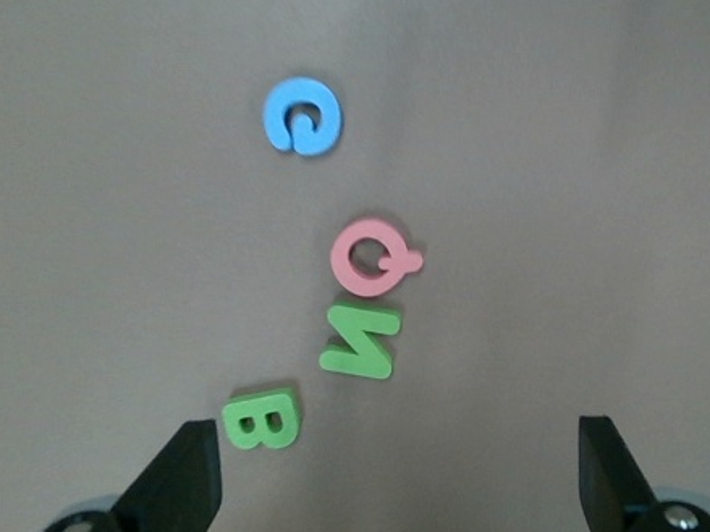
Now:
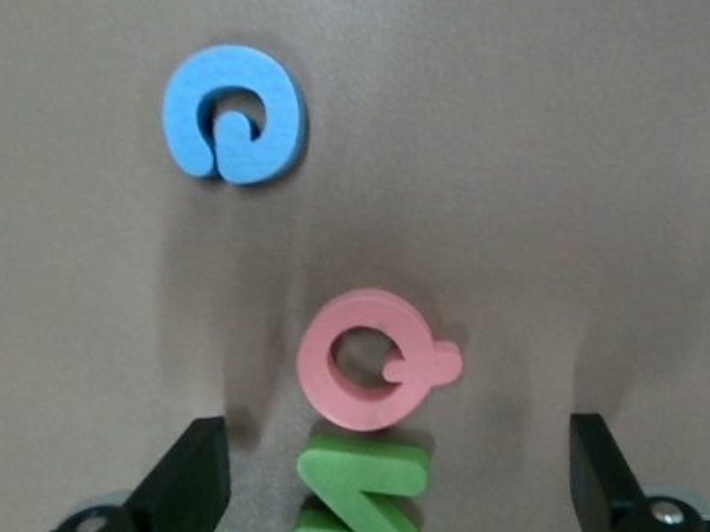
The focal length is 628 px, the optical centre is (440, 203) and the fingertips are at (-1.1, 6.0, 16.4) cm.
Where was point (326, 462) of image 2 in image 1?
[343, 313]
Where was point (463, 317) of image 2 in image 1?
[425, 237]
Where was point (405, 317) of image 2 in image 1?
[392, 235]
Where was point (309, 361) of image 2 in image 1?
[337, 256]
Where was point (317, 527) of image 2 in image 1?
[337, 350]
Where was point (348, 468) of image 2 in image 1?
[355, 317]
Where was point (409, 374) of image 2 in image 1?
[393, 265]
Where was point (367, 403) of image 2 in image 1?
[368, 280]
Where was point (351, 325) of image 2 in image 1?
[362, 237]
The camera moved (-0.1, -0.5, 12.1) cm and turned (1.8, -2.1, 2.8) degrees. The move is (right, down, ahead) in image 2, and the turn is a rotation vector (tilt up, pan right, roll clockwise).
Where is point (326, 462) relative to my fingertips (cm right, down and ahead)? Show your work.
Match in image 1: (343, 313)
Lens distortion: small
With the camera's turn undone = (343, 313) rotated by (-1.8, 2.1, -2.8) degrees = (372, 337)
Shift in y = 337 − 462 = -125 px
Pixels from centre = 337 − 203 = 134 px
Depth = (focal length × move down − pixels from centre × move ahead) / shift = (628 × (-0.5) − 134 × 12.1) / (-125) = (-314 − 1621.4) / (-125) = -1935.4 / (-125) = 15.5 cm
Right of the camera = (x − centre x) × depth / focal length = (326 − 440) × 15.5 / 628 = -2.8 cm
Down from the camera = (y − centre y) × depth / focal length = (462 − 203) × 15.5 / 628 = 6.4 cm
From the fingertips = (right, down, depth) − fingertips = (-2.8, 6.4, 15.5) − (-1.1, 6.0, 16.4) = (-1.7, 0.4, -0.9) cm
Between the fingers? yes
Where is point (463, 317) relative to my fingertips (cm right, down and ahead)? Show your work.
Match in image 1: (425, 237)
Lens distortion: small
With the camera's turn undone = (425, 237) rotated by (-1.8, 2.1, -2.8) degrees = (450, 257)
Shift in y = 257 − 317 = -60 px
Pixels from centre = 257 − 203 = 54 px
Depth = (focal length × move down − pixels from centre × move ahead) / shift = (628 × (-0.5) − 54 × 12.1) / (-60) = (-314 − 653.4) / (-60) = -967.4 / (-60) = 16.1 cm
Right of the camera = (x − centre x) × depth / focal length = (463 − 440) × 16.1 / 628 = 0.6 cm
Down from the camera = (y − centre y) × depth / focal length = (317 − 203) × 16.1 / 628 = 2.9 cm
From the fingertips = (right, down, depth) − fingertips = (0.6, 2.9, 16.1) − (-1.1, 6.0, 16.4) = (1.7, -3.1, -0.3) cm
Between the fingers? no
